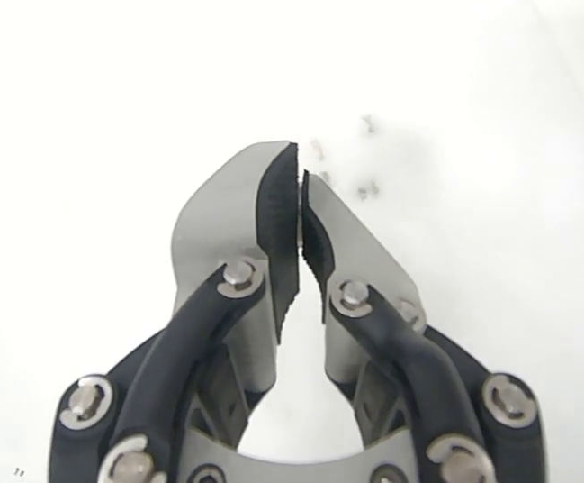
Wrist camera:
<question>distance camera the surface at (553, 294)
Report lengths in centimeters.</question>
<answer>15.9 cm.</answer>
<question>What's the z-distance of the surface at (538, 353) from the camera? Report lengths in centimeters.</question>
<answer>16.1 cm.</answer>
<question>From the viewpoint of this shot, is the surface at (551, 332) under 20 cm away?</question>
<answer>Yes.</answer>
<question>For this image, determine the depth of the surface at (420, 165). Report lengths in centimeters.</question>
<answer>17.3 cm.</answer>
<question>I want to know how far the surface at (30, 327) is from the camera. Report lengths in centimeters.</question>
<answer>23.9 cm.</answer>
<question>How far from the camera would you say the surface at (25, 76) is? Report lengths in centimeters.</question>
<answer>24.4 cm.</answer>
